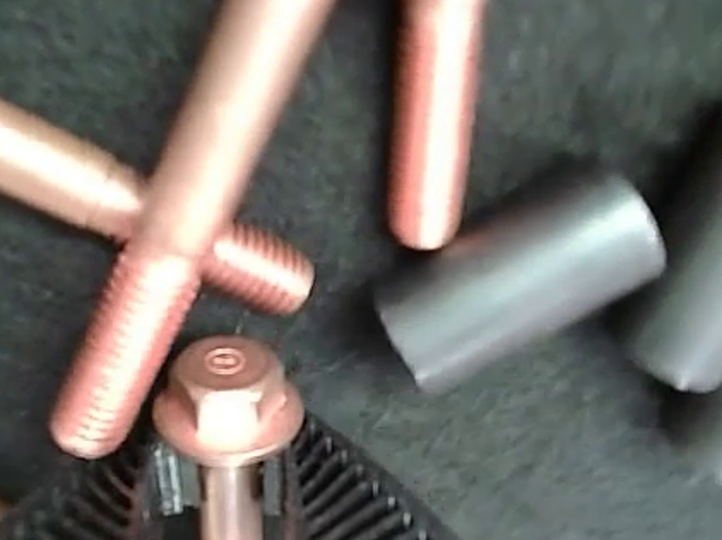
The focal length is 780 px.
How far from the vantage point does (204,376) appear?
0.313 feet

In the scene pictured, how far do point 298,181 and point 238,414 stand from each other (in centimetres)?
3.1

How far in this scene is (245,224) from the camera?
10.3 centimetres

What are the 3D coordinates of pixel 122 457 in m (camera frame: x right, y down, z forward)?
(-0.033, 0.026, 0.102)

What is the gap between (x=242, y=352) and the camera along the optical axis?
0.326 ft

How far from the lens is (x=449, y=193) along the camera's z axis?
9.6 cm

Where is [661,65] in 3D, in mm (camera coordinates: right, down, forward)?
(35, -24, 98)

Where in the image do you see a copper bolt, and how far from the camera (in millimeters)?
(230, 506), 105 millimeters

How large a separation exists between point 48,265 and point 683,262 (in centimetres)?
8.2

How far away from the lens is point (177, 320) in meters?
0.095

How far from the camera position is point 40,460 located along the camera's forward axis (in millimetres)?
117

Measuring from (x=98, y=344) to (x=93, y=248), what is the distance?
14mm

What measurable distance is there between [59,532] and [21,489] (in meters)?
0.034

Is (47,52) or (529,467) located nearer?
(47,52)

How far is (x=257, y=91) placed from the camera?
0.278 ft

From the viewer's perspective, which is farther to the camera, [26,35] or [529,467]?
[529,467]

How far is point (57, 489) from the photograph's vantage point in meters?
0.096
